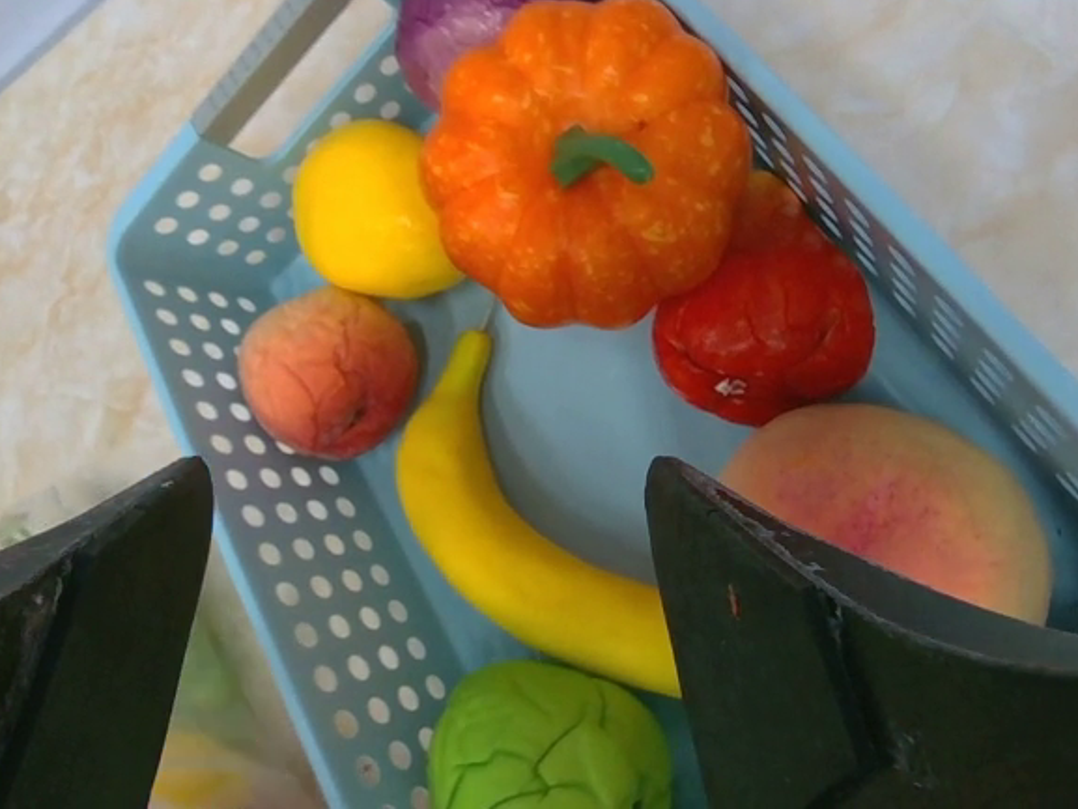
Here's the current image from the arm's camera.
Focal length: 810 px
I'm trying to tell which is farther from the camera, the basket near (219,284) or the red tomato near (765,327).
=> the basket
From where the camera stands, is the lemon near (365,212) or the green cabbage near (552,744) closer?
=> the green cabbage
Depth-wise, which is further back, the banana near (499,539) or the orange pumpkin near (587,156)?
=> the banana
